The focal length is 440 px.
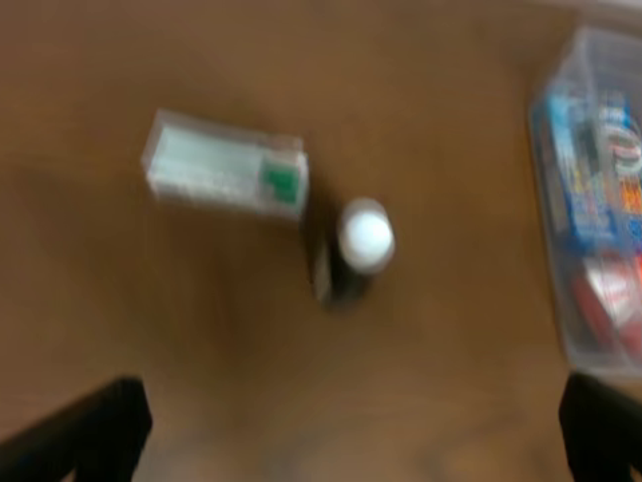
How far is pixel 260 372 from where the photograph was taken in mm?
329

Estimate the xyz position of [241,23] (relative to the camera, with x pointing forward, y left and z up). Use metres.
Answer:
(0.454, 0.082, 0.225)

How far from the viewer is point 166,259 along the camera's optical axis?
350 mm

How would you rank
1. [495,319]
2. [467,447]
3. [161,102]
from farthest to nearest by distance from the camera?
1. [161,102]
2. [495,319]
3. [467,447]

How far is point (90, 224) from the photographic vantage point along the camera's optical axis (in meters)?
0.351

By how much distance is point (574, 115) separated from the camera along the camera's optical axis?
0.418 meters

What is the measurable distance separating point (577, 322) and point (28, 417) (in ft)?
1.419

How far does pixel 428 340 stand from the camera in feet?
1.177

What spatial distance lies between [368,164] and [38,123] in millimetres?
287

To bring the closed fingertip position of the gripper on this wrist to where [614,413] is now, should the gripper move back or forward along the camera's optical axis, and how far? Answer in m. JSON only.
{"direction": "back", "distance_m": 0.022}

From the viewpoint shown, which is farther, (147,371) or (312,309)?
(312,309)

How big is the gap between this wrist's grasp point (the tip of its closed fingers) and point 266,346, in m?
0.250

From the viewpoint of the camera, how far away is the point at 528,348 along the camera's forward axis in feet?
1.216

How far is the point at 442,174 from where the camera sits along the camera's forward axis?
425 mm

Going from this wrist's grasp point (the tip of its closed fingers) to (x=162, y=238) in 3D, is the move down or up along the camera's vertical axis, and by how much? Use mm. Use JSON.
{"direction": "up", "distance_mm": 36}

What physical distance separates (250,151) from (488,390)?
279 mm

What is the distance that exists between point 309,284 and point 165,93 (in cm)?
22.3

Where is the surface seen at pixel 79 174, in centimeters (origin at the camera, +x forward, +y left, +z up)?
(36.5, 19.7, 5.4)

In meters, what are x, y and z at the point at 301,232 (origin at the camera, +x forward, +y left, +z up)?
(0.377, 0.016, 0.008)

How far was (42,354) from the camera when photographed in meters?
0.311

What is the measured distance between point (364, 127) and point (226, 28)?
0.575 feet

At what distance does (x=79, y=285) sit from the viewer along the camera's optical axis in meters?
0.332

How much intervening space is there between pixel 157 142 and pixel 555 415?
1.357 feet

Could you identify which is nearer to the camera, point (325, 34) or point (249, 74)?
point (249, 74)

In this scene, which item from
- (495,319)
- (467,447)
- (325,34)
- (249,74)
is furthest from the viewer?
(325,34)

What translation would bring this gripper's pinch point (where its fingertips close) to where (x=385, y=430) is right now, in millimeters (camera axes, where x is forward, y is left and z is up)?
(232, -45, -110)

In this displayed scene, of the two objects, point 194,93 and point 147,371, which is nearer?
point 147,371
